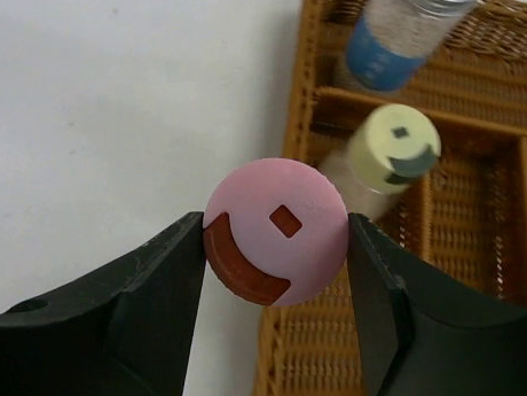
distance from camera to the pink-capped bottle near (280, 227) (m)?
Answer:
Looks like 0.136m.
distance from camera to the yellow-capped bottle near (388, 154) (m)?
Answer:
Looks like 0.261m.
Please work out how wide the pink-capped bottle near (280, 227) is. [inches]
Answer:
That'd be about 1.7in.
